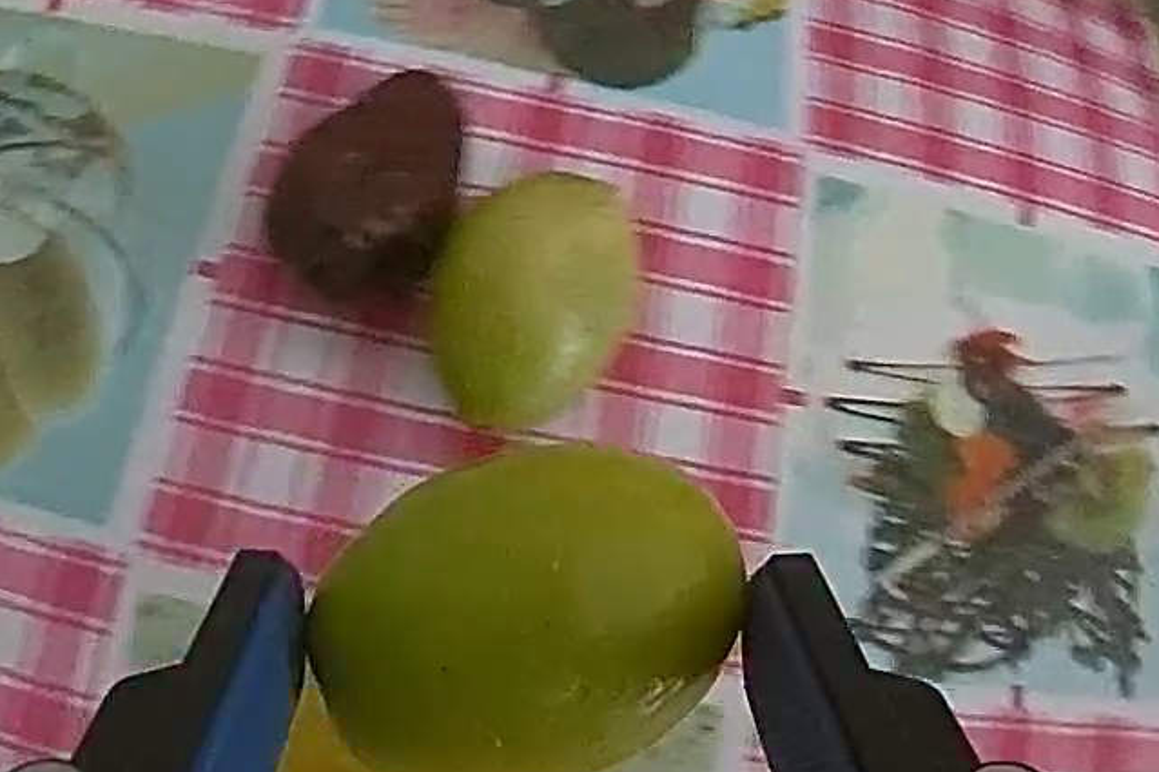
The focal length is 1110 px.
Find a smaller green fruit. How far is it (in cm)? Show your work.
Pixel: (537, 287)
Endpoints: (432, 299), (639, 299)
Apparent size = 639 − 432 = 207 px
Real size ≈ 3.8 cm
Depth = focal length × real size / apparent size = 1110 × 3.8 / 207 = 20.4 cm
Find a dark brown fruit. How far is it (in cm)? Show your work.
Pixel: (365, 196)
Endpoints: (297, 143), (451, 220)
Apparent size = √((451 − 297)² + (220 − 143)²) = 172 px
Real size ≈ 3.4 cm
Depth = focal length × real size / apparent size = 1110 × 3.4 / 172 = 21.9 cm
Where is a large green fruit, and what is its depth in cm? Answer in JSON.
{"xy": [537, 613], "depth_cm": 10.6}
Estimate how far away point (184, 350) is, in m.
0.220
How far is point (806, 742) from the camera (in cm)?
8.9
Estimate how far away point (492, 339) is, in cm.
19.9
